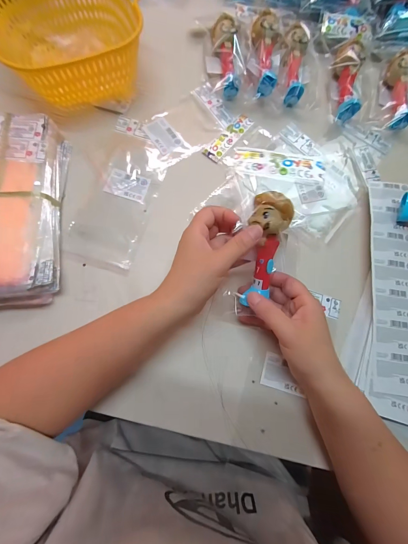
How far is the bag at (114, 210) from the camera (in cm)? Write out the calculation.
Endpoints: (139, 138), (91, 265)
Actual size ≈ 19.4 cm
Size in pixels = √((139 − 91)² + (265 − 138)²) = 136 px
Focal length ≈ 250 px
Depth = focal length × actual size / size in pixels = 250 × 19.4 / 136 = 35.7 cm
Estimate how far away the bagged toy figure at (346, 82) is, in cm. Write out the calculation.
Endpoints: (350, 39), (344, 123)
Actual size ≈ 13.5 cm
Size in pixels = √((350 − 344)² + (123 − 39)²) = 84 px
Depth = focal length × actual size / size in pixels = 250 × 13.5 / 84 = 40.2 cm
